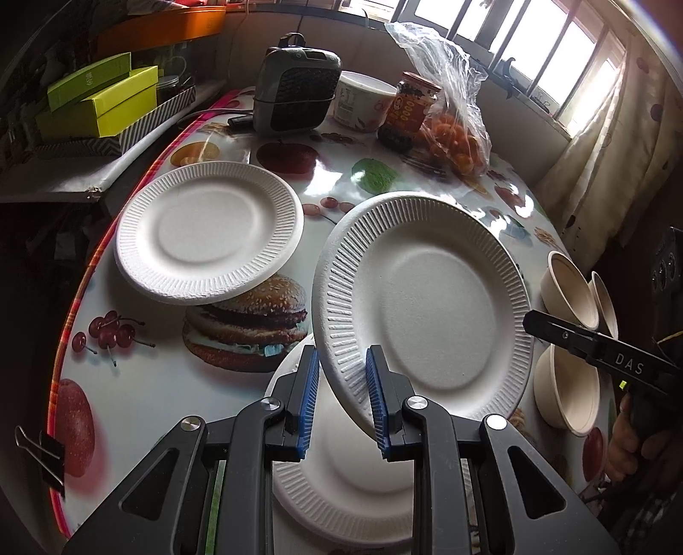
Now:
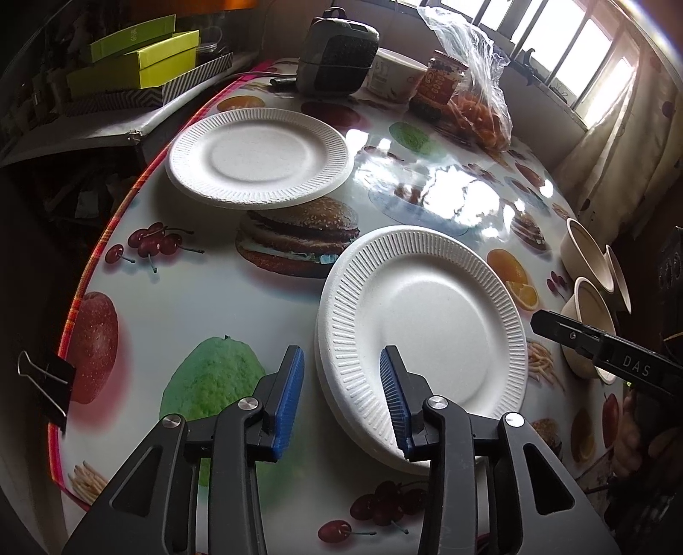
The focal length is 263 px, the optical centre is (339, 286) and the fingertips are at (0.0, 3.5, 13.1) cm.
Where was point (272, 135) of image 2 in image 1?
[220, 197]
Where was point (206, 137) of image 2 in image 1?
[154, 205]
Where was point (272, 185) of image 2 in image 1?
[216, 267]
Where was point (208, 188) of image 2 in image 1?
[152, 277]
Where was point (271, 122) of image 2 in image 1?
[220, 179]
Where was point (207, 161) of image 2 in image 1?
[153, 238]
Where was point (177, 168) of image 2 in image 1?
[124, 251]
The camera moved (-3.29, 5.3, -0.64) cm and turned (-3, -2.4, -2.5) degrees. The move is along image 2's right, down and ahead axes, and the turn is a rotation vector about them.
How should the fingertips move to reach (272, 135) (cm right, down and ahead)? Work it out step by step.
Same point in image 1: (220, 197)
Lens distortion: too large to triangulate
Estimated depth ≈ 23.5 cm
Right of the camera ≈ -7.0 cm
Down from the camera ≈ -15.7 cm
From the fingertips = (right, down, depth) - fingertips = (-7.0, -15.7, 23.5) - (0.0, 3.5, 13.1) = (-7.0, -19.2, 10.4) cm
Between the fingers? no
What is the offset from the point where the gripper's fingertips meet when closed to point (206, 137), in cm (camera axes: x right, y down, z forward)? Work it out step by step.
Same point in image 1: (154, 205)
Lens distortion: too large to triangulate
Estimated depth ≈ 20.7 cm
Right of the camera ≈ -13.3 cm
Down from the camera ≈ -14.9 cm
From the fingertips = (right, down, depth) - fingertips = (-13.3, -14.9, 20.7) - (0.0, 3.5, 13.1) = (-13.3, -18.4, 7.6) cm
Between the fingers? no
